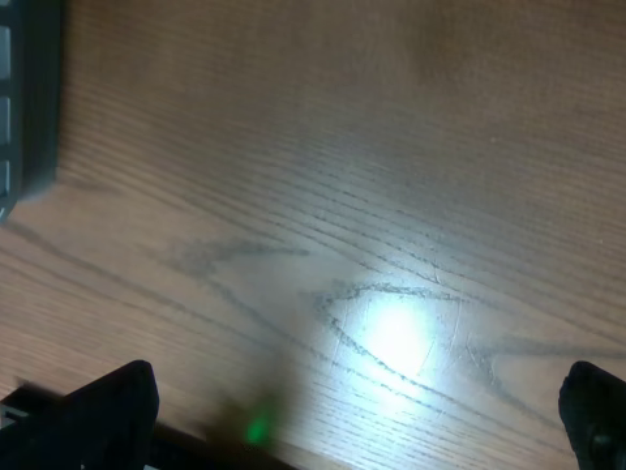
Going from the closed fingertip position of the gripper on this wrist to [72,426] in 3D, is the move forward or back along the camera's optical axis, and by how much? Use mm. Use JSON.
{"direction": "back", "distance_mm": 20}

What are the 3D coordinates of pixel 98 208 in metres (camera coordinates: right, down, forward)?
(-0.154, -0.019, 0.322)

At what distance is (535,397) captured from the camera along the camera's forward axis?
27.0 cm

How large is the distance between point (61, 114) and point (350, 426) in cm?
30.3

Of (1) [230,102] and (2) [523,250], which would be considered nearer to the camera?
(2) [523,250]

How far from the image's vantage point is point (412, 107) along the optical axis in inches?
9.43

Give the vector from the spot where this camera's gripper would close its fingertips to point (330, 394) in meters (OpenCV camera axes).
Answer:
(0.005, 0.085, 0.220)

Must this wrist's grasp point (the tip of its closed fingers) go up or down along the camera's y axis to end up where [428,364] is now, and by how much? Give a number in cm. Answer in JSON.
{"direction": "down", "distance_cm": 5.6}

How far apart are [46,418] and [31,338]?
0.371 m

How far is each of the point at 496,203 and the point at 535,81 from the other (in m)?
0.069

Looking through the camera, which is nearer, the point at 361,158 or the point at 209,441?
the point at 361,158

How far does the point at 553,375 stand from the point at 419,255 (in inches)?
4.72

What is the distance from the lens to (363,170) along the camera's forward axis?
258 mm

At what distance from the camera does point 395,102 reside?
0.241 metres

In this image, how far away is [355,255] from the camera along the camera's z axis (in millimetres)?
276

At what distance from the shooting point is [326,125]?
10.11 inches

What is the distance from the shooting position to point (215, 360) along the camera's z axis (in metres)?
0.335

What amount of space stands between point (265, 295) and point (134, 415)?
0.698ft

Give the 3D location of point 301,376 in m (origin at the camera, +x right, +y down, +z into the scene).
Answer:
(-0.007, 0.105, 0.317)

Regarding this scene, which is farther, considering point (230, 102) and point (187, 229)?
point (187, 229)

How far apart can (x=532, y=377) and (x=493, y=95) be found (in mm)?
182

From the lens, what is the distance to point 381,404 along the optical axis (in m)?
0.305

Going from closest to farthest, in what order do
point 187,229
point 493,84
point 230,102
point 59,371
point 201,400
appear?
point 493,84 → point 230,102 → point 187,229 → point 201,400 → point 59,371

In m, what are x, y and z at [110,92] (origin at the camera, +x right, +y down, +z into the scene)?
(-0.132, -0.094, 0.291)

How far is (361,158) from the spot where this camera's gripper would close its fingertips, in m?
0.182

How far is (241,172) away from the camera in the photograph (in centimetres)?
28.2

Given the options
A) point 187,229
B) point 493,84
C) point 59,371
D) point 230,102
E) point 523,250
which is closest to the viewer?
point 493,84
